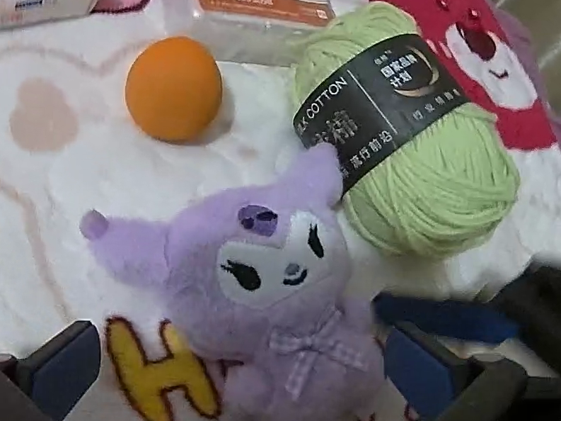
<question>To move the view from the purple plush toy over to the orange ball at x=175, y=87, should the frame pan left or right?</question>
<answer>left</answer>
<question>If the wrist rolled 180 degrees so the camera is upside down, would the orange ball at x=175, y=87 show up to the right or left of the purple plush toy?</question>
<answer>right</answer>
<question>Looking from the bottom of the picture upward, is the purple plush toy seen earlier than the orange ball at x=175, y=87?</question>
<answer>yes</answer>
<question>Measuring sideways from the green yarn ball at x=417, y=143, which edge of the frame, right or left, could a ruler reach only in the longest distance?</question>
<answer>left</answer>
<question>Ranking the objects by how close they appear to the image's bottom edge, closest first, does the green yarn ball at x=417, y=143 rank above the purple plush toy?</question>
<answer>no</answer>
